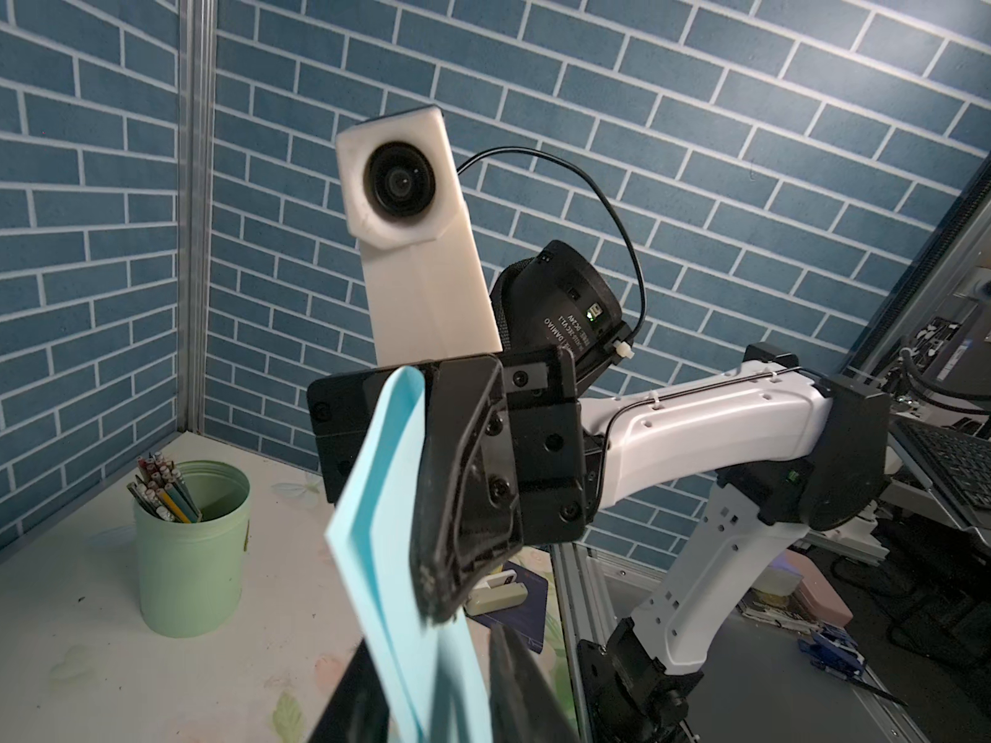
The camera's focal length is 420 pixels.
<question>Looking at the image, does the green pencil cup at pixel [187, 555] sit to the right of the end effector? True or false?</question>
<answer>False.</answer>
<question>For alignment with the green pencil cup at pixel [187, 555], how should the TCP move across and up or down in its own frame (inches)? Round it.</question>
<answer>Left 10 in; down 9 in.</answer>
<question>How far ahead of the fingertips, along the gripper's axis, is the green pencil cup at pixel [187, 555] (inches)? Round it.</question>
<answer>About 9 in.</answer>
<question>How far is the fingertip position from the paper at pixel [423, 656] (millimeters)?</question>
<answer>About 21 mm.</answer>
